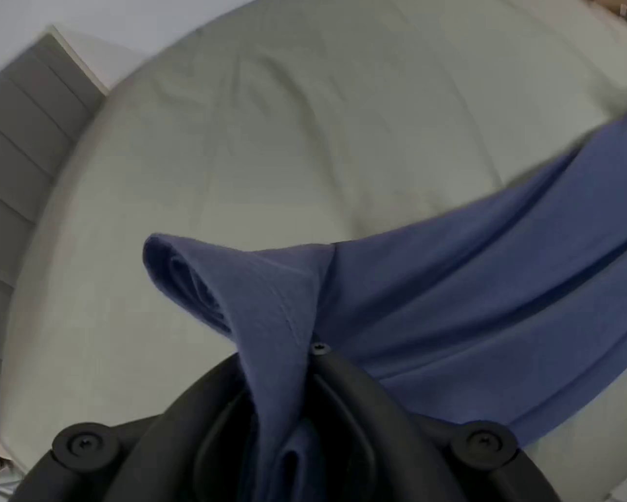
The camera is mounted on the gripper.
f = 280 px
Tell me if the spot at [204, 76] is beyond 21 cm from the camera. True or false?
true
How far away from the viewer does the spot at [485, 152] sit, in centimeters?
17.3 cm, roughly.
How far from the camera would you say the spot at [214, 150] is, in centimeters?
31.2 cm.
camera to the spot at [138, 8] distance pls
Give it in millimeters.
Roughly 540 mm from the viewpoint.
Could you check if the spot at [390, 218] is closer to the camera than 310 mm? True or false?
true
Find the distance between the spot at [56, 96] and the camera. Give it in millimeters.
Maybe 490 mm.
